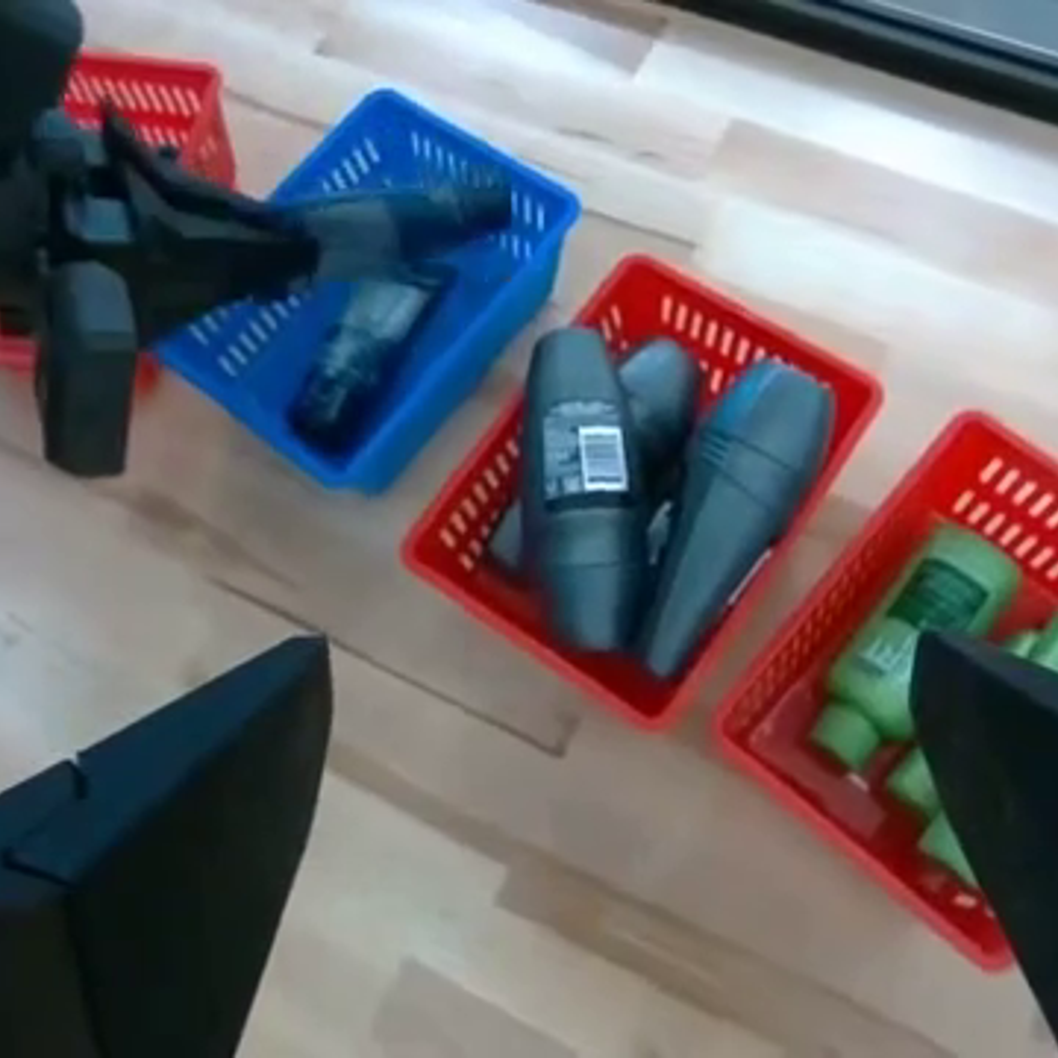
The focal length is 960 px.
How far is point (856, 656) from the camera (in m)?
0.348
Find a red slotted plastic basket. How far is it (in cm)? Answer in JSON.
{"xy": [163, 92], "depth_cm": 43.2}
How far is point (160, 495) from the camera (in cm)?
41.7
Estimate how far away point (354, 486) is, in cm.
36.0
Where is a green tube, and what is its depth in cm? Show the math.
Pixel: (953, 589)
Endpoints: (832, 756), (986, 545)
Size in pixels = sqrt((986 - 832)**2 + (756 - 545)**2) = 261 px
Physical size ~ 9.7 cm
Distance from the camera = focal length * physical size / size in pixels = 960 * 9.7 / 261 = 35.7 cm
